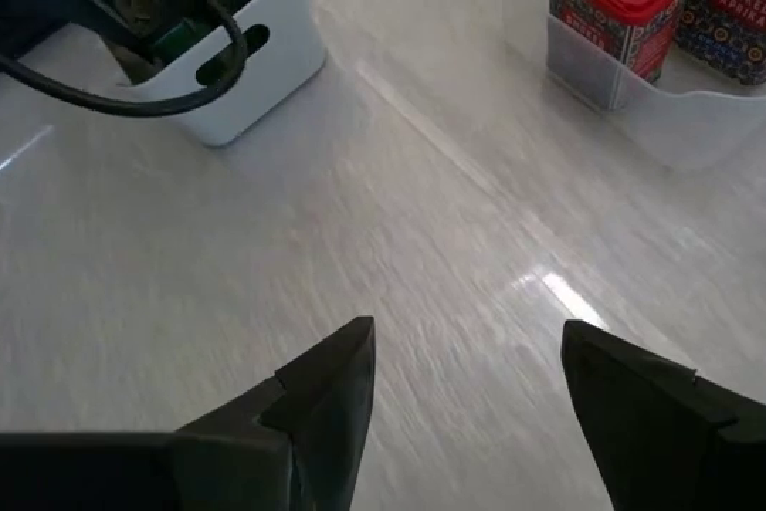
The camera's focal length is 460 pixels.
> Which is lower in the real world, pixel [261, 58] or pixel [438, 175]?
The one that's lower is pixel [438, 175].
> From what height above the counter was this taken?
The lens's height over the counter is 0.276m.
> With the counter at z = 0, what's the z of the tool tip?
To bring its tips level with the counter, the hand must descend 0.168m.
